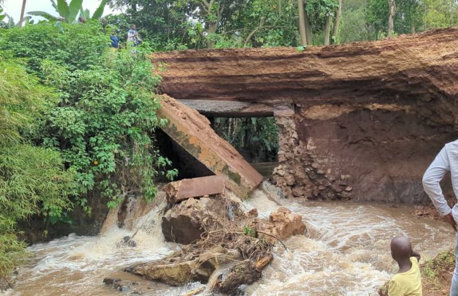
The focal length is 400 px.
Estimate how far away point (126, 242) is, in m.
6.871
